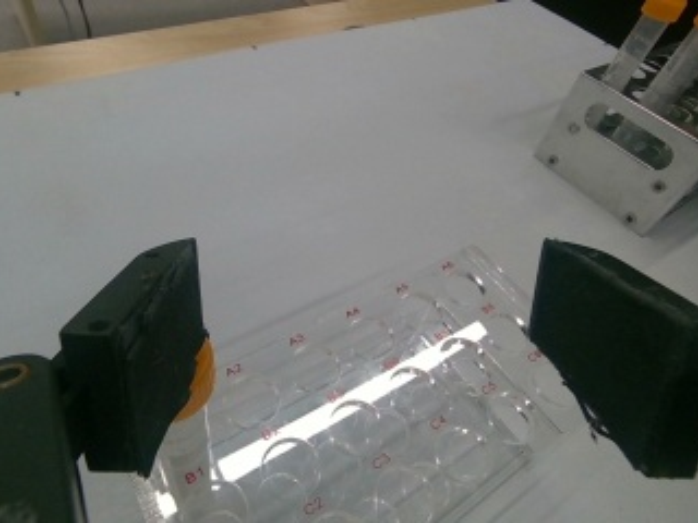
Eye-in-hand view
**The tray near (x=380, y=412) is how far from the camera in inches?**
8.7

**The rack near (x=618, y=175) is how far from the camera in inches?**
13.6

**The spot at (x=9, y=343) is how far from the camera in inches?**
8.5

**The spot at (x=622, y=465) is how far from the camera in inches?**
9.2

